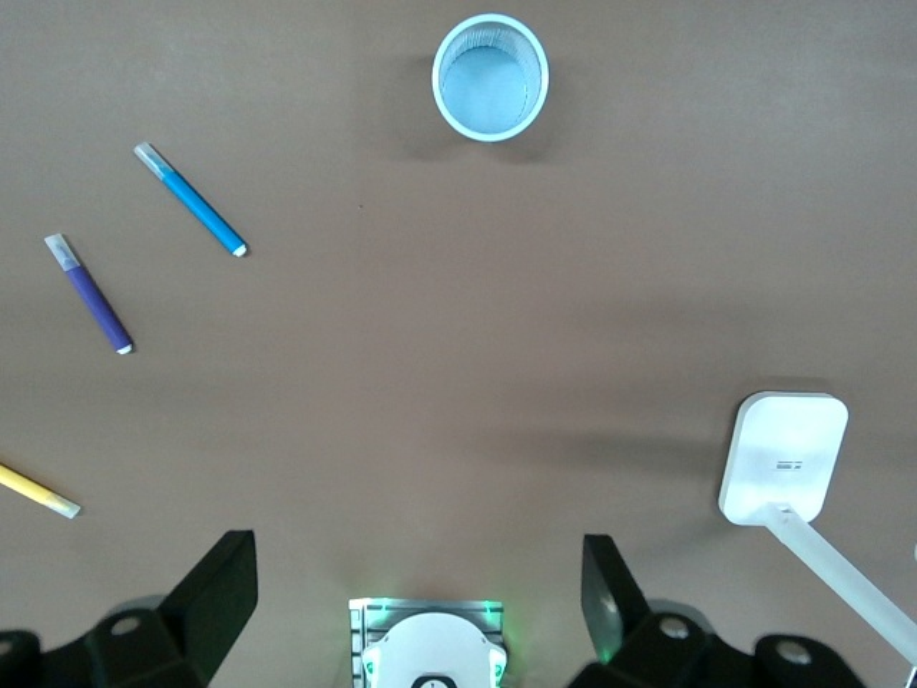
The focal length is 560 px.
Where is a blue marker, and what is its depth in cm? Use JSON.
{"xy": [154, 161], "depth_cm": 52.6}
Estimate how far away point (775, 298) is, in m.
0.583
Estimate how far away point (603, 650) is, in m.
0.126
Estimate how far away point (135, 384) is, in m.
0.602
